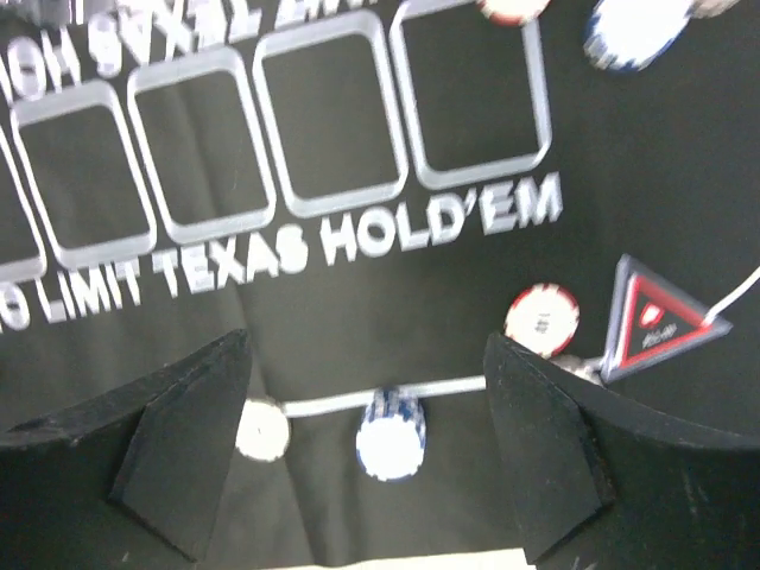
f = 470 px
* **lens-to-white chip at (x=544, y=315) distance:** 0.27 metres
* **tool tip to the blue-and-white chip at (x=392, y=436):** 0.15 metres
* **the triangular all-in marker at (x=658, y=323) forward offset from the jaw tips along the gripper's axis:** 0.07 metres
* **sideways alignment to the white chip at (x=544, y=315):** Right by 0.10 metres
